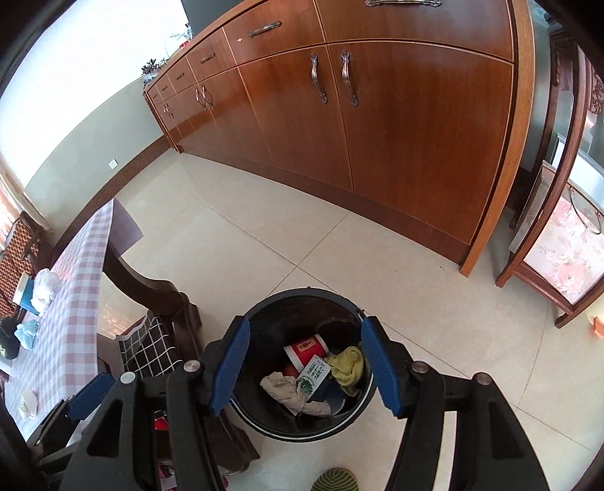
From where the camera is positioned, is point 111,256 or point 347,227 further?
point 347,227

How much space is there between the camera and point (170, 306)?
0.57 m

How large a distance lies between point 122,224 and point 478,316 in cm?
92.3

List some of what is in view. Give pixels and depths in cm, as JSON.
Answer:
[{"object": "bin", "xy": [264, 314], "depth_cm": 38.9}, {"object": "dark chair", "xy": [159, 298], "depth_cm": 53.8}, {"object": "yellow rag", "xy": [349, 365], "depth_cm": 40.0}]

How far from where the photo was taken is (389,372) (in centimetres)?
7.3

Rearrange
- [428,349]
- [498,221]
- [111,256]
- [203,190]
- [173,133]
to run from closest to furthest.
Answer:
[111,256]
[428,349]
[498,221]
[203,190]
[173,133]

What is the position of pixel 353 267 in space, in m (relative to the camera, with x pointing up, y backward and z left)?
(-0.023, -0.669, -0.143)

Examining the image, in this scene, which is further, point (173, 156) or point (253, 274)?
point (173, 156)

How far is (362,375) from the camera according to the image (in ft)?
1.29

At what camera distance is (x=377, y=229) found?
2.377 ft

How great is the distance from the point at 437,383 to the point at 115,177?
289.2cm

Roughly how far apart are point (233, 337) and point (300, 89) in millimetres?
632

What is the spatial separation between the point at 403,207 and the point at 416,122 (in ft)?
0.84

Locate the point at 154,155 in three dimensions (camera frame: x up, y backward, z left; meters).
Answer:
(1.178, -2.011, 1.692)

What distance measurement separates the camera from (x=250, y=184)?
1.07 meters

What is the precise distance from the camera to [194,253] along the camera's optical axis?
2.910ft

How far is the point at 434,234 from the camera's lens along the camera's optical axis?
1.874ft

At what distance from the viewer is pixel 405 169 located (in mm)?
483
